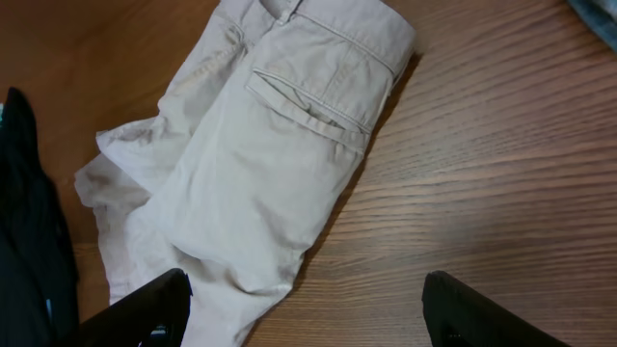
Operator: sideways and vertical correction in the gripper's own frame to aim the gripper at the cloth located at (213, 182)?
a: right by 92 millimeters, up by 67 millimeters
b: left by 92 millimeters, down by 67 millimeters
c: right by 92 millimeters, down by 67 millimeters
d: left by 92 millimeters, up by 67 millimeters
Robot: b
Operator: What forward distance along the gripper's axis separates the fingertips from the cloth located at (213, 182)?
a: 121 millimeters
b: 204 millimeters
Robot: b
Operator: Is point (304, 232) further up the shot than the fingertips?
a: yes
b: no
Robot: a
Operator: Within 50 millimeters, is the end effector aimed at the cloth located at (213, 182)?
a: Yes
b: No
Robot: b
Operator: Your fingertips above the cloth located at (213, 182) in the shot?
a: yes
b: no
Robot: b
